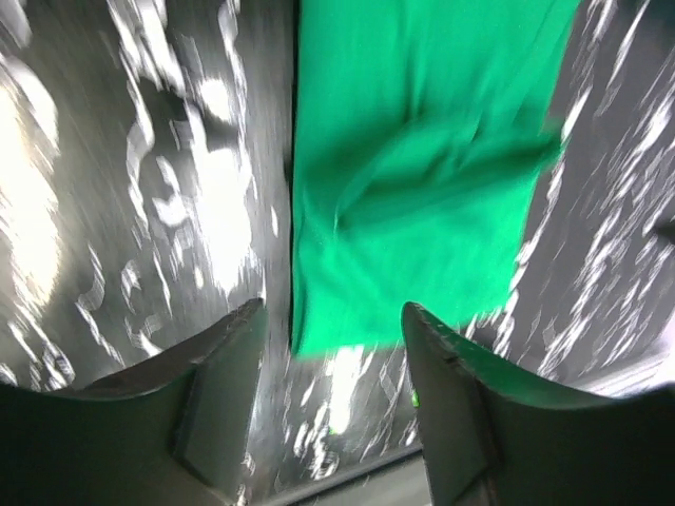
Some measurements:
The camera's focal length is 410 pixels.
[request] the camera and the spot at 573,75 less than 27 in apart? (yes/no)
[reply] yes
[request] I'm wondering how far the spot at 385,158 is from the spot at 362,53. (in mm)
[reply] They're about 61 mm apart.
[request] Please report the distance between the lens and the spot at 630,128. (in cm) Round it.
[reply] The depth is 38 cm.
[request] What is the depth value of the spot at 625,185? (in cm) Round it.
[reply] Depth: 42 cm.
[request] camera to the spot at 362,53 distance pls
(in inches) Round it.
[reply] 9 in.
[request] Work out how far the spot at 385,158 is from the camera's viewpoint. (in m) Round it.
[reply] Maybe 0.25 m.
